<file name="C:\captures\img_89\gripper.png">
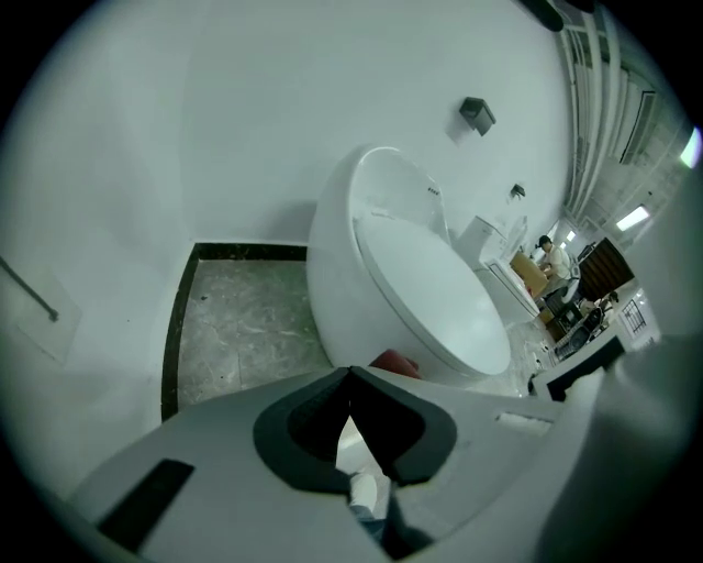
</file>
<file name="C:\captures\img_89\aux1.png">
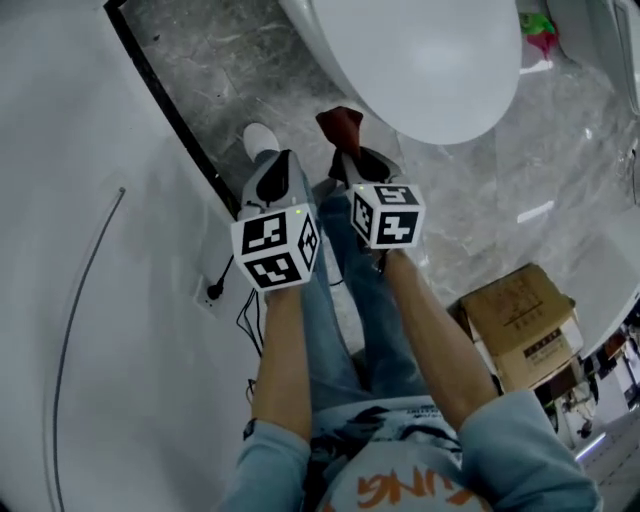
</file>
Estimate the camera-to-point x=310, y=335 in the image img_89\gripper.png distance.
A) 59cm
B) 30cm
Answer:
A
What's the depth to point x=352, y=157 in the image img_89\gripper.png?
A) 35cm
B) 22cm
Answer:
A
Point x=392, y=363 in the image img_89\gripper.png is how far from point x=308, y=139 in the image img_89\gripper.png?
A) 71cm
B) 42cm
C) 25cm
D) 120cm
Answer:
A
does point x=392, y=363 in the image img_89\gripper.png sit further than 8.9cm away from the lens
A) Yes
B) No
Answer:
A
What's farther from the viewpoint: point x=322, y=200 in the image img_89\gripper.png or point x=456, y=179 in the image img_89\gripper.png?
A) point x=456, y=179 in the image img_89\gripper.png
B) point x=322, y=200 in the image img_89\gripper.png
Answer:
A
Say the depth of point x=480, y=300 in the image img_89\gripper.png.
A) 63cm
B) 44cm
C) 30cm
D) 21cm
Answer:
C
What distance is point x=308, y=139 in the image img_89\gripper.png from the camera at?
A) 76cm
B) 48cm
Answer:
B
